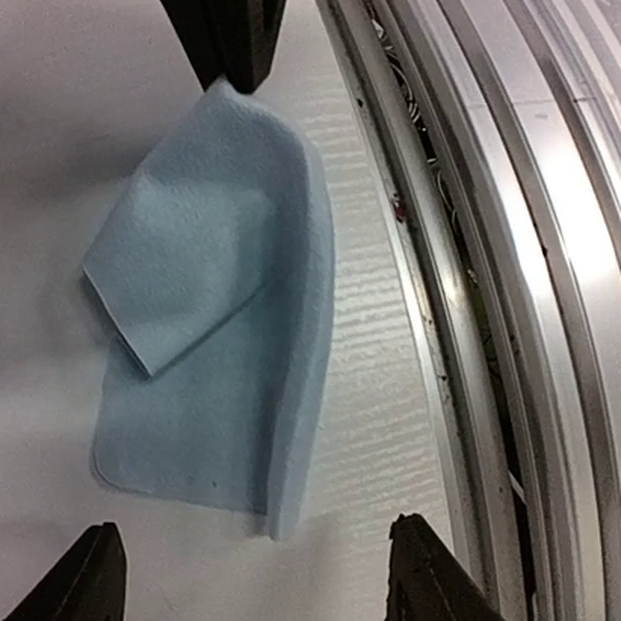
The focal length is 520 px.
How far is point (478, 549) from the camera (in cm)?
12.9
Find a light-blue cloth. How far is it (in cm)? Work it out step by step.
Pixel: (210, 262)
Opposite edges: (92, 283), (331, 323)
Apparent size = √((331 − 92)² + (323 − 283)²) = 242 px
Real size ≈ 6.6 cm
Depth = focal length × real size ÷ apparent size = 520 × 6.6 ÷ 242 = 14.2 cm
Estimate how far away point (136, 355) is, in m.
0.138
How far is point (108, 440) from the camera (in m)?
0.136
